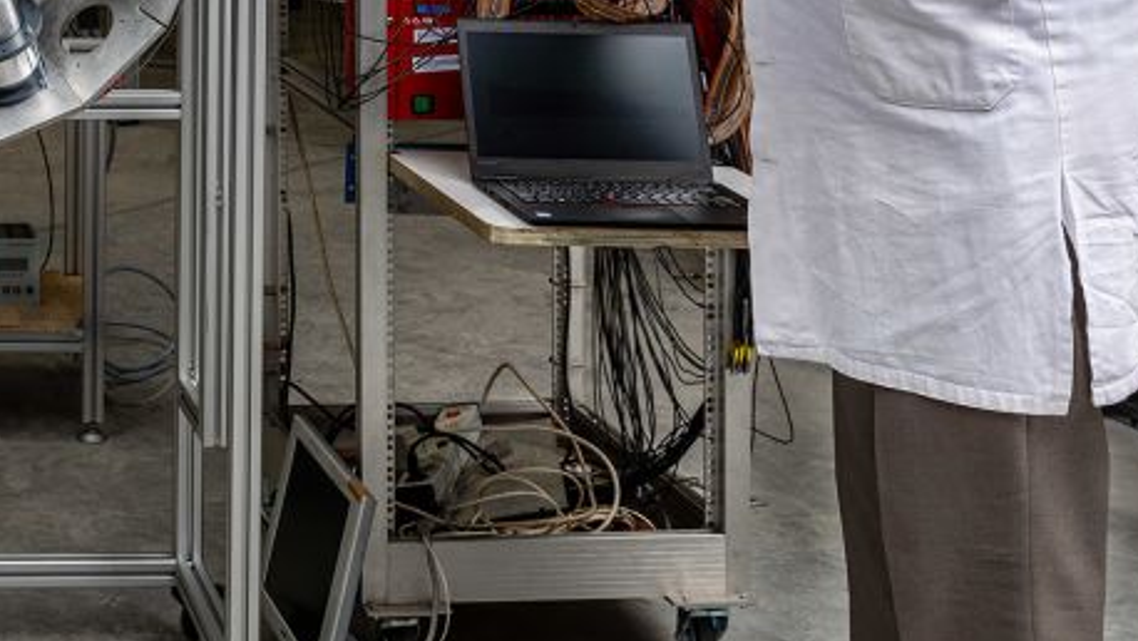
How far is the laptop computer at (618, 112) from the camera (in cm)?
318.8
